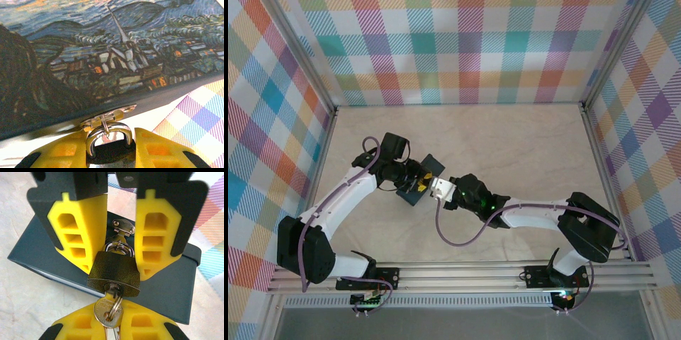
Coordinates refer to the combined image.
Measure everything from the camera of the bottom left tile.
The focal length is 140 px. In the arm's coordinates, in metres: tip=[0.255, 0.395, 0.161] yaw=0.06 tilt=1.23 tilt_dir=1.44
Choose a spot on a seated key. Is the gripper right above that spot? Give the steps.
Seated key: at (108, 312)
Where the gripper would land: (112, 308)
Error right in the image ≈ -0.010 m
Error up in the image ≈ -0.008 m
Image right, in the arm's axes = (cos(yaw), sin(yaw)) = (cos(0.06), sin(0.06)) = (0.998, 0.060)
Image up, in the arm's axes = (-sin(yaw), cos(yaw)) = (-0.060, 0.998)
Move = error right · image right + error up · image up = -0.010 · (0.998, 0.060) + (-0.008) · (-0.060, 0.998) = (-0.010, -0.009) m
Goal = tip + move = (0.255, 0.395) + (-0.010, -0.009) = (0.245, 0.386) m
Distance to move = √((-0.010)² + (-0.009)²) = 0.013 m
Lined up (within 0.02 m)? 0.013 < 0.02, so yes
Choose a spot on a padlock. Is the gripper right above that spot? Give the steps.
Padlock: at (113, 273)
Where the gripper would land: (112, 308)
Error right in the image ≈ -0.008 m
Error up in the image ≈ 0.014 m
Image right, in the arm's axes = (cos(yaw), sin(yaw)) = (cos(0.06), sin(0.06)) = (0.998, 0.060)
Image up, in the arm's axes = (-sin(yaw), cos(yaw)) = (-0.060, 0.998)
Move = error right · image right + error up · image up = -0.008 · (0.998, 0.060) + 0.014 · (-0.060, 0.998) = (-0.009, 0.013) m
Goal = tip + move = (0.255, 0.395) + (-0.009, 0.013) = (0.246, 0.408) m
Distance to move = √((-0.009)² + 0.013²) = 0.016 m
Lined up (within 0.02 m)? 0.016 < 0.02, so yes
